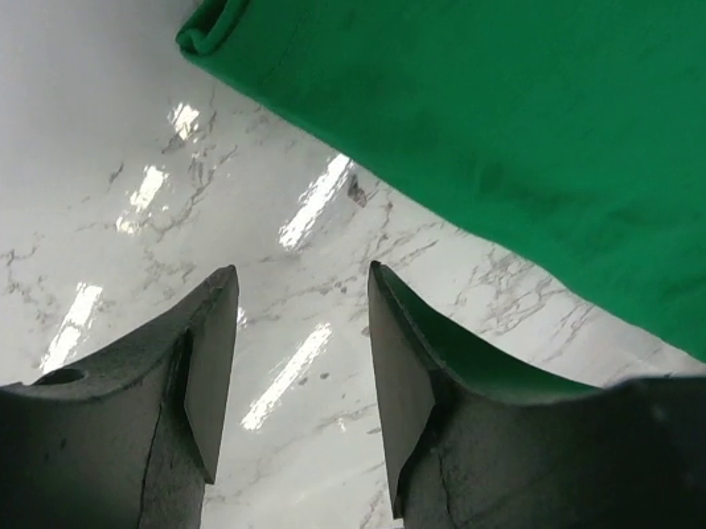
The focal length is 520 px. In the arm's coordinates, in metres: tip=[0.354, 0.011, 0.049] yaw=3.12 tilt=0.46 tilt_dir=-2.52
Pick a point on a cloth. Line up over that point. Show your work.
Cloth: pixel (512, 53)
Where the gripper would land: (258, 206)
Offset right in the image: about 0.092 m
Offset up in the image: about 0.044 m
Image right, in the arm's axes = (cos(yaw), sin(yaw)) = (cos(3.12), sin(3.12)) = (-1.000, 0.022)
Image up, in the arm's axes = (-sin(yaw), cos(yaw)) = (-0.022, -1.000)
Move = offset right * image right + offset up * image up = 0.092 * (-1.000, 0.022) + 0.044 * (-0.022, -1.000) = (-0.093, -0.042) m
Goal = tip + move = (0.354, 0.011) + (-0.093, -0.042) = (0.261, -0.031) m
Length of the move = sqrt((-0.093)^2 + (-0.042)^2) = 0.102 m
Lined up to begin with (within 0.02 m)? 0.102 >= 0.02, so no
